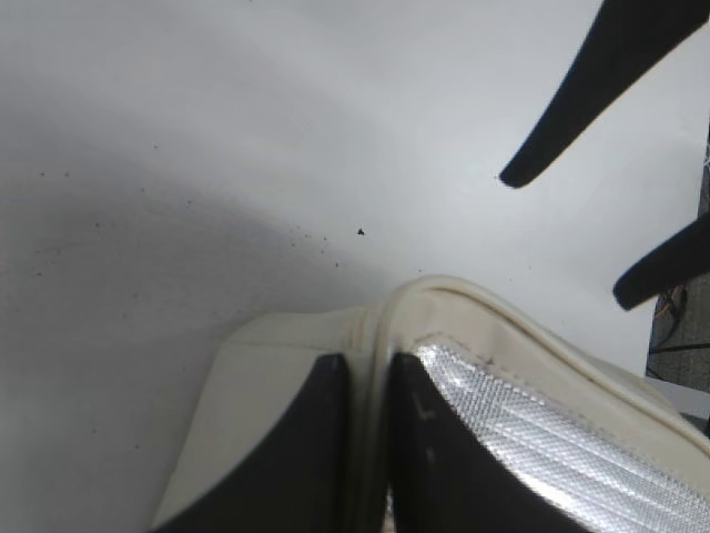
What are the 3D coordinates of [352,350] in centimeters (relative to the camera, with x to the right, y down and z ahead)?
(-0.1, 2.2, 11.8)

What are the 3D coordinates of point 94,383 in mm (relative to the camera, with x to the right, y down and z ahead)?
(-105, 54, 222)

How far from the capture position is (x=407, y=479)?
86 millimetres

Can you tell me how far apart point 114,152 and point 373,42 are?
147 mm

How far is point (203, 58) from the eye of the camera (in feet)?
0.859

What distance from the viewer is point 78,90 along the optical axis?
23.9 centimetres

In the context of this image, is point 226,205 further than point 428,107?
No

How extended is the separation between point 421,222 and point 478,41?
0.397 ft

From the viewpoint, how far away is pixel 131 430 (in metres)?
0.224

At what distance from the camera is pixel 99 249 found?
0.757ft

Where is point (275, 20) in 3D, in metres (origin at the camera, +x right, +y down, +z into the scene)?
(-0.040, -0.116, 0.280)

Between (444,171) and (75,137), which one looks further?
(444,171)

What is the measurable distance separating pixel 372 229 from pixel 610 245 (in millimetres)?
160

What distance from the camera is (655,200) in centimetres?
36.0

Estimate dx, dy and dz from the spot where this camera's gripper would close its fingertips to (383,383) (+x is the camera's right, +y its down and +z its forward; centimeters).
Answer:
(0.3, -0.8, -0.8)

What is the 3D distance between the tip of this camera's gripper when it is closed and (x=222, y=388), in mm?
120

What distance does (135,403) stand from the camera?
0.226 metres

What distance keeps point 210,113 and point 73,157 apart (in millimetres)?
62

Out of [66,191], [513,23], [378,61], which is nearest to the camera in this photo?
[66,191]

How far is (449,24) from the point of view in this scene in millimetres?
321

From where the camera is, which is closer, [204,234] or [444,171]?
[204,234]

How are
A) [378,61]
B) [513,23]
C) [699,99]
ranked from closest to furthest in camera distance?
1. [378,61]
2. [513,23]
3. [699,99]

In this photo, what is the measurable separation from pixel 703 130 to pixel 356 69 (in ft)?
0.870

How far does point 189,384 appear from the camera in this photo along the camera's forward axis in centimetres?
23.5

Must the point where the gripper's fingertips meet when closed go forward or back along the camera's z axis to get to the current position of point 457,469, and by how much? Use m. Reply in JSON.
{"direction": "back", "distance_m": 0.044}

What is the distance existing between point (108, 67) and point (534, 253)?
9.42 inches

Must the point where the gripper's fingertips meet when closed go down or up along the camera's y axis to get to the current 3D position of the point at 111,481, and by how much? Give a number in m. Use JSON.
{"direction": "down", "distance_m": 0.057}
